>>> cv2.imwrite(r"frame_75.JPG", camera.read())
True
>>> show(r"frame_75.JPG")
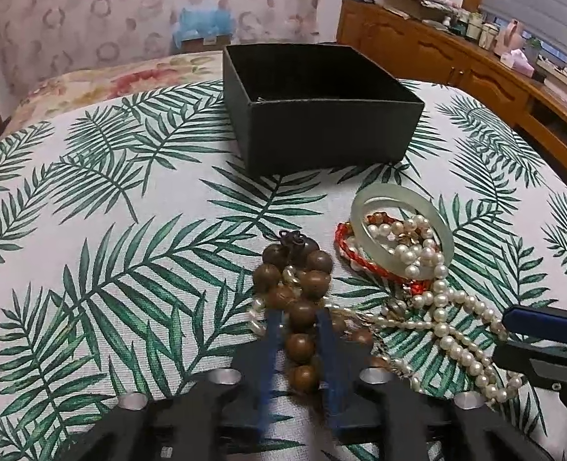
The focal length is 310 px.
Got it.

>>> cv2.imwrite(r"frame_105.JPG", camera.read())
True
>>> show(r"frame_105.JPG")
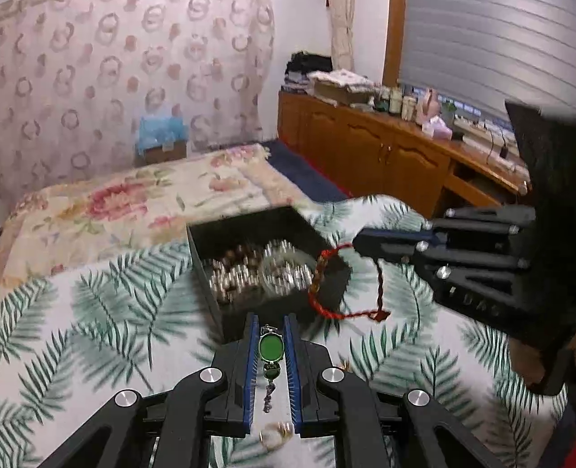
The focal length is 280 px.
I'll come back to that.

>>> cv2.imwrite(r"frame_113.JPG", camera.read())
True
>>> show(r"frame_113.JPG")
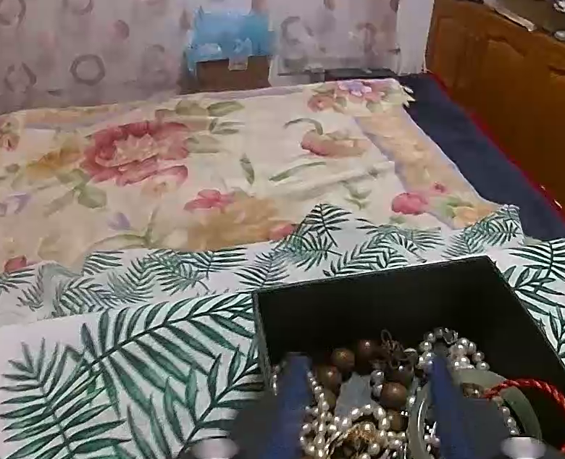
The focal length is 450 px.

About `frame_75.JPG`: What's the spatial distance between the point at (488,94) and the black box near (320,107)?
Approximately 1.344 m
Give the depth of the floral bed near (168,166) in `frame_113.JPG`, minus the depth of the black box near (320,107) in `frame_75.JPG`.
0.784 m
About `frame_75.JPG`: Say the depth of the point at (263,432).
Approximately 0.063 m
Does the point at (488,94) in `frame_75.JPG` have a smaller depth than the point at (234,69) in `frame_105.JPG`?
Yes
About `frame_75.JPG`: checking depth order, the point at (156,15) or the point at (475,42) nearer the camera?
The point at (475,42)
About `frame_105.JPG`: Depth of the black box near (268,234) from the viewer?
Approximately 0.339 m
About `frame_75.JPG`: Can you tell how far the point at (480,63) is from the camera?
Approximately 1.016 m
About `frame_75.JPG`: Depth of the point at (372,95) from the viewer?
Approximately 0.248 m
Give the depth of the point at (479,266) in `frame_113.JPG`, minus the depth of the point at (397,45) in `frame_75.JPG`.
-1.232 m
